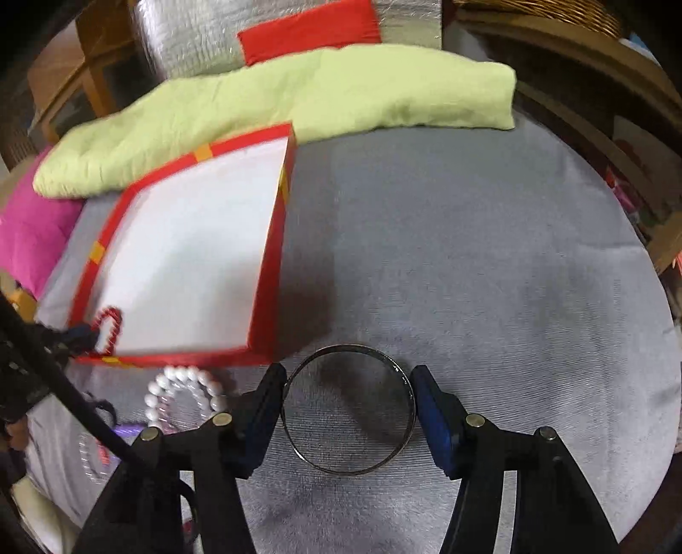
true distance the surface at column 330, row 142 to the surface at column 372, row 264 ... 19.5 cm
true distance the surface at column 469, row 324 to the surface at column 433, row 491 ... 9.8 cm
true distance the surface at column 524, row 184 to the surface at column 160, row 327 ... 36.3 cm
